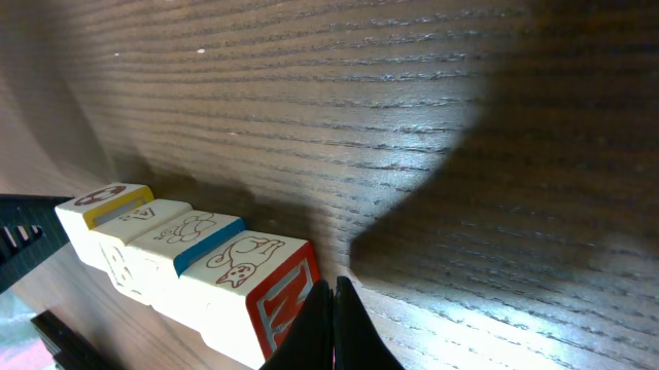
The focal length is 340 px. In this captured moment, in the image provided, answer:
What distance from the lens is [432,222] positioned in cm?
7.9

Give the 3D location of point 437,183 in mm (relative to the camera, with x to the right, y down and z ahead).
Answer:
(25, 0, 75)

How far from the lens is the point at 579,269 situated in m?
0.065

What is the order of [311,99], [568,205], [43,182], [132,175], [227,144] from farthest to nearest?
[43,182] > [132,175] > [227,144] > [311,99] > [568,205]

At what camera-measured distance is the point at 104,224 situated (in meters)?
0.128

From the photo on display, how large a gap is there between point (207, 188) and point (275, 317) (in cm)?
5.6

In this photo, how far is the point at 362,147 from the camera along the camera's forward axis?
8.2 cm

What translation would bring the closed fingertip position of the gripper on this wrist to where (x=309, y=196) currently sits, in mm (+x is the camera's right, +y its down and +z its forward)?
(-5, -31, 3)

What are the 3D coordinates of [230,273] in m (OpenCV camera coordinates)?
(-0.028, 0.026, 0.096)

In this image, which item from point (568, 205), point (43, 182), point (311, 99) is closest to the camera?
point (568, 205)

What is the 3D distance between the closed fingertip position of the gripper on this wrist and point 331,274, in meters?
0.013

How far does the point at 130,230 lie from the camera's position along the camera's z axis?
4.71 inches

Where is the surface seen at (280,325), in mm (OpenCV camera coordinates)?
(-13, 41, 97)

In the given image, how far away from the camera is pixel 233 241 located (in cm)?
11.3

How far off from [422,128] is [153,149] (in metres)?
0.111

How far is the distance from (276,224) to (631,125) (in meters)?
0.090

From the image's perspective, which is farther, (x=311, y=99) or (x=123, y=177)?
(x=123, y=177)

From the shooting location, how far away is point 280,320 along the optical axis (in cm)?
9.7

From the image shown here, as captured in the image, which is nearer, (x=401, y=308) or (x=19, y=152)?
(x=401, y=308)

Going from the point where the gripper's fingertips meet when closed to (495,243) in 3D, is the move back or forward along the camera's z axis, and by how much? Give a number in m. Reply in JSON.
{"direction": "back", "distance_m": 0.022}

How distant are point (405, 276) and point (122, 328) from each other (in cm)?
28.5

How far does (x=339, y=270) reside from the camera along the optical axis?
0.339ft

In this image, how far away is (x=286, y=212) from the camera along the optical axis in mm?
106

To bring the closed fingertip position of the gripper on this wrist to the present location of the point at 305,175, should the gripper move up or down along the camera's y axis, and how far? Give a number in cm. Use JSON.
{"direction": "up", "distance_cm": 3.7}

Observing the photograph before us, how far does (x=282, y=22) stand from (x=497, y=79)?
5.0 cm

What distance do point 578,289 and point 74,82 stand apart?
0.198m

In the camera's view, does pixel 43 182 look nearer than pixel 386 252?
No
